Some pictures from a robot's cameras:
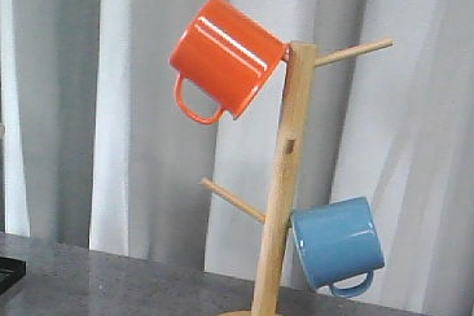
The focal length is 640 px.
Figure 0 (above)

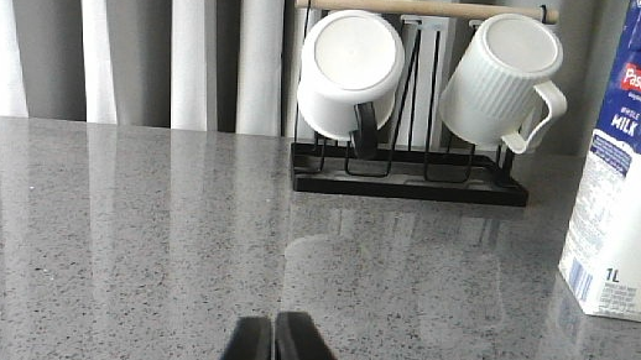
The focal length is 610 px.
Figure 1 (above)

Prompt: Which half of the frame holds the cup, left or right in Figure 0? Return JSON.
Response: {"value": "right"}

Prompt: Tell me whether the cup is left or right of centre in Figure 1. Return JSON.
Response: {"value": "right"}

